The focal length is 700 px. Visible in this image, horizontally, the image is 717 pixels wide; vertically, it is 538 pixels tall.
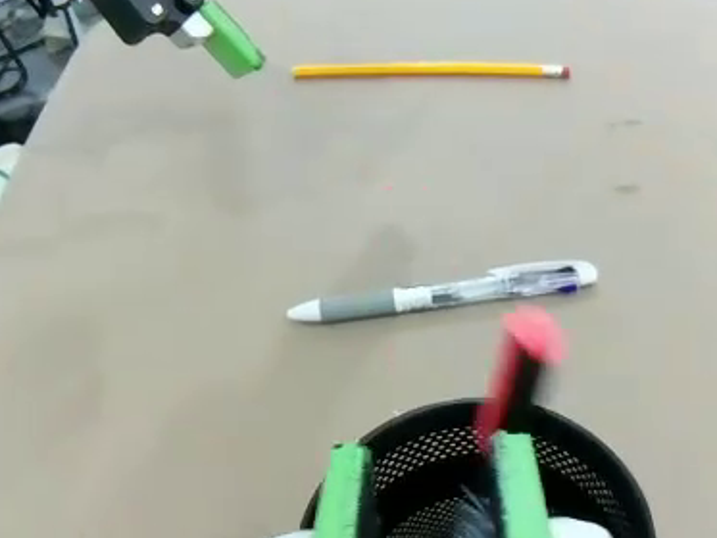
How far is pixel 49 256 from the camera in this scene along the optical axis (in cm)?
40.2

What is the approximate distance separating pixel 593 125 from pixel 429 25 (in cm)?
16.8

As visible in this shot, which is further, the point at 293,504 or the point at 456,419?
the point at 293,504

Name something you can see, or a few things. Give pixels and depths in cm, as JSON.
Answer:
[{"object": "holder", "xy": [587, 475], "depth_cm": 15.4}, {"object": "red-tipped pen", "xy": [523, 367], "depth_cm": 15.6}]

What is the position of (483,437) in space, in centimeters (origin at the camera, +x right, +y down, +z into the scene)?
(3.0, 4.1, 16.3)

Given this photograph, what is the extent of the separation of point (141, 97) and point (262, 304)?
0.838 feet

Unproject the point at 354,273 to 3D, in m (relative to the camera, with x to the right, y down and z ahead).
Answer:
(-0.002, 0.002, 0.340)

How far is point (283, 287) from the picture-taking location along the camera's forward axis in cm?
34.4

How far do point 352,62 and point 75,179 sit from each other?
20.7 cm

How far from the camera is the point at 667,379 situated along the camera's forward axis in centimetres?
26.7

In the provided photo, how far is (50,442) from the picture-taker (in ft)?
1.010

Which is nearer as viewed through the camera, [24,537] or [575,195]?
[24,537]

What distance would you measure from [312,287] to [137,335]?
0.305 ft

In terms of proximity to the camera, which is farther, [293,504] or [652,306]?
[652,306]

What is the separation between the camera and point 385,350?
30.6 centimetres

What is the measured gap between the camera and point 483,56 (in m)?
0.452

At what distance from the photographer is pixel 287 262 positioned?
0.354 m

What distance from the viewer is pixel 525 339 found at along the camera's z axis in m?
0.153
